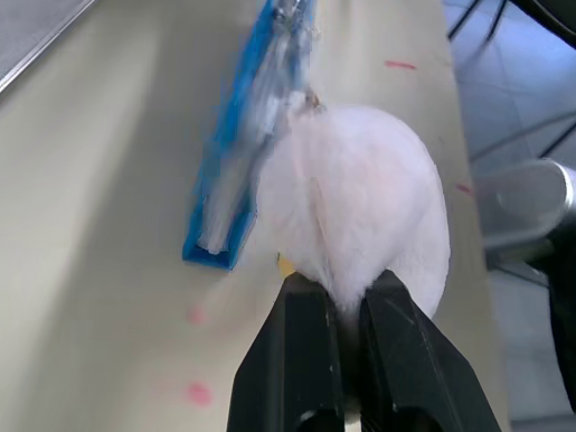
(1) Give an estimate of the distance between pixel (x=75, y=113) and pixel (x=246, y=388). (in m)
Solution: The straight-line distance between pixel (x=75, y=113) and pixel (x=246, y=388) is 0.196 metres.
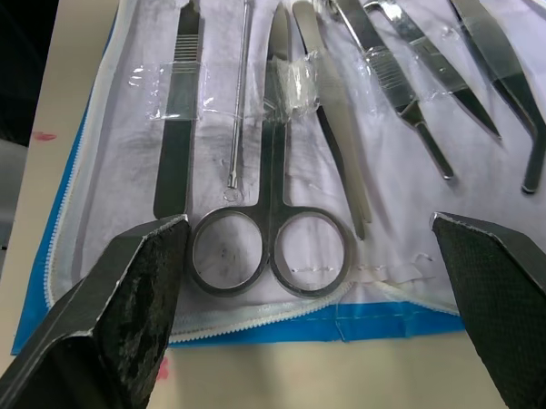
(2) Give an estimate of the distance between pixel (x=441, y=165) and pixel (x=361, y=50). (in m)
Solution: The straight-line distance between pixel (x=441, y=165) and pixel (x=361, y=50) is 0.060 metres.
